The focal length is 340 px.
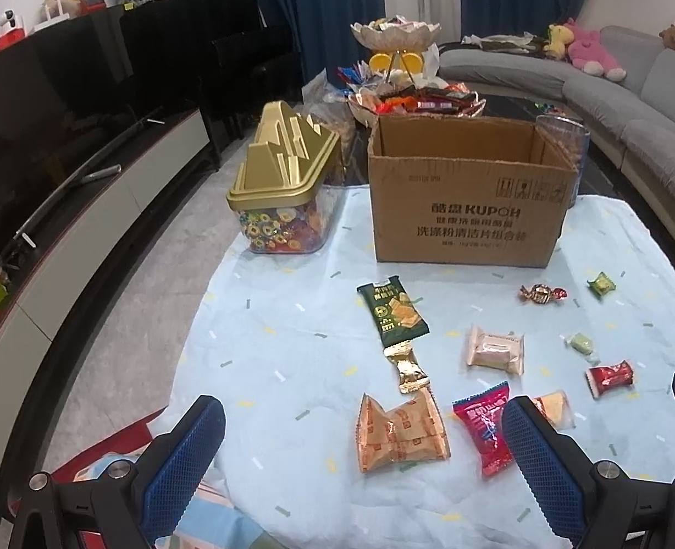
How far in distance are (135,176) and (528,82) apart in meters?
2.046

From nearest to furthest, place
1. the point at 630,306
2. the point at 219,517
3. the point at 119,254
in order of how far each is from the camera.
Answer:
the point at 219,517, the point at 630,306, the point at 119,254

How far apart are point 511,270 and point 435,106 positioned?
1.162ft

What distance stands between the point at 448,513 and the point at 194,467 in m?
0.232

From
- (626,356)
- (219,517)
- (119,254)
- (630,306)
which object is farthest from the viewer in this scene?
(119,254)

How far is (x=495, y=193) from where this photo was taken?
0.327 m

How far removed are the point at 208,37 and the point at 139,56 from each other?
1.782 ft

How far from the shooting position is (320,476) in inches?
10.11

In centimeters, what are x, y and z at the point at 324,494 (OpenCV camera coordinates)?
(-1.5, 18.6, 24.4)

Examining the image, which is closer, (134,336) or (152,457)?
(152,457)

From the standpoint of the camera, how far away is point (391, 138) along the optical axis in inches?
17.67

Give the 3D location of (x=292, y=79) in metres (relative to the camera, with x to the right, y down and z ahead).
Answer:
(-0.371, -1.523, 2.315)

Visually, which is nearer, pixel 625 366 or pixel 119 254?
pixel 625 366

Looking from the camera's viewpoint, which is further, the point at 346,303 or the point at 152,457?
the point at 346,303

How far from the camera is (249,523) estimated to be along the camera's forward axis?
0.225m

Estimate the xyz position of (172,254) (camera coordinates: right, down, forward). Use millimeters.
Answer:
(-678, -92, 1272)

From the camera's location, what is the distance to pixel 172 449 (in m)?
0.074

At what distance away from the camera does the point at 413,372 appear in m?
0.308

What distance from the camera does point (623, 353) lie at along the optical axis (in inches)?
10.86

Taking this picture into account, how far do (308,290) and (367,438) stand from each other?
0.214 m

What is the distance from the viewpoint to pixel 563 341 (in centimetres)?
30.7

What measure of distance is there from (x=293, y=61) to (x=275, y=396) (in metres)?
2.600

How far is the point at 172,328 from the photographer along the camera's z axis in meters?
0.986
